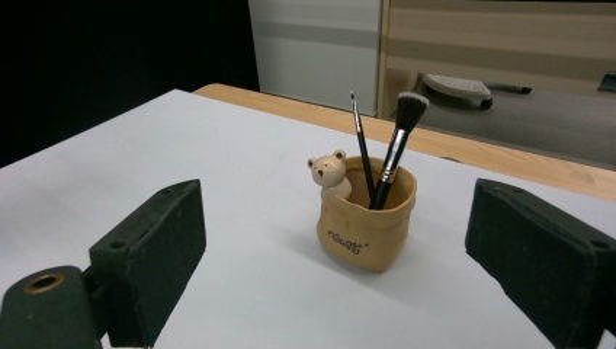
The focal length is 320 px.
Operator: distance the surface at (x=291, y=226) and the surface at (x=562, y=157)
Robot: Measured in 3D, the distance from the surface at (x=291, y=226) to the surface at (x=562, y=157) is 60.7 inches.
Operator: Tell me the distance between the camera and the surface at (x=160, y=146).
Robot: The image puts the surface at (x=160, y=146) at a depth of 19.0 inches.
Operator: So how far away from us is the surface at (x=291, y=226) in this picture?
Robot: The estimated depth of the surface at (x=291, y=226) from the camera is 13.1 inches.
